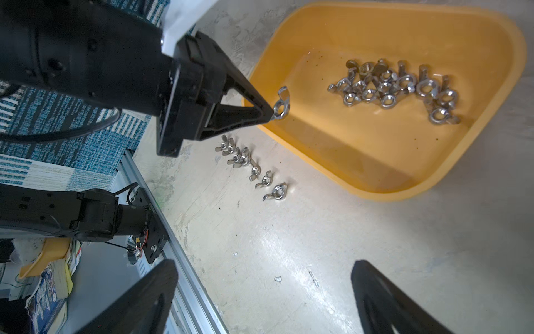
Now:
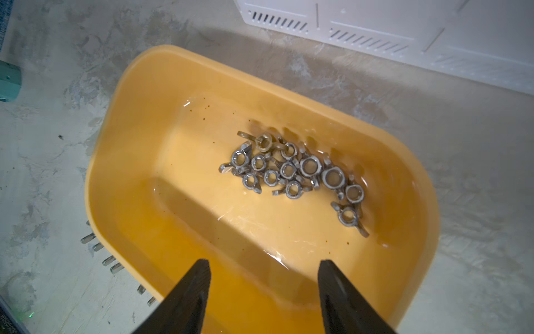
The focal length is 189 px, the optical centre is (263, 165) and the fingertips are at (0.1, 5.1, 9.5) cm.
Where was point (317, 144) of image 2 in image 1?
[410, 65]
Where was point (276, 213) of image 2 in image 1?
[370, 121]
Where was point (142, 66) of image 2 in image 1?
[291, 21]
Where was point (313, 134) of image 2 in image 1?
[409, 55]
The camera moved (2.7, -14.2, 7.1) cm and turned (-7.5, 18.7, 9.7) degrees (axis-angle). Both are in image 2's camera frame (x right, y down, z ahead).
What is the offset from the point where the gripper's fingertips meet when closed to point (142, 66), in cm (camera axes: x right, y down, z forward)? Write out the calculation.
Same point in image 1: (291, 21)
Lens distortion: small, but non-square pixels can throw off triangulation
Estimated depth ≈ 16.1 cm
Right of the camera ≈ -10.3 cm
Down from the camera ≈ -7.9 cm
From the fingertips = (right, down, depth) - fingertips = (-10.3, -7.9, 16.1) - (0.1, 5.1, 9.5) = (-10.4, -13.0, 6.6) cm
Between the fingers? no
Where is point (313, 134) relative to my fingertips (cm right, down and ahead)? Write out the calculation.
Same point in image 1: (409, 55)
Lens distortion: small
With the camera's turn undone = (409, 55) rotated by (7.5, -18.7, -9.7) degrees = (317, 24)
Disparity in y = 24 - 134 = -110 px
Pixels from centre = 24 - 165 = -141 px
Depth = (focal length · move down - pixels from centre · move ahead) / disparity = (189 · (-14.2) - (-141) · 7.1) / (-110) = (-2683.8 - (-1001.1)) / (-110) = -1682.7 / (-110) = 15.3 cm
Right of the camera = (x - centre x) · depth / focal length = (313 - 263) · 15.3 / 189 = 4.0 cm
Down from the camera = (y - centre y) · depth / focal length = (134 - 165) · 15.3 / 189 = -2.5 cm
From the fingertips = (right, down, depth) - fingertips = (4.0, -2.5, 15.3) - (0.1, 5.1, 9.5) = (3.9, -7.6, 5.8) cm
Between the fingers? no
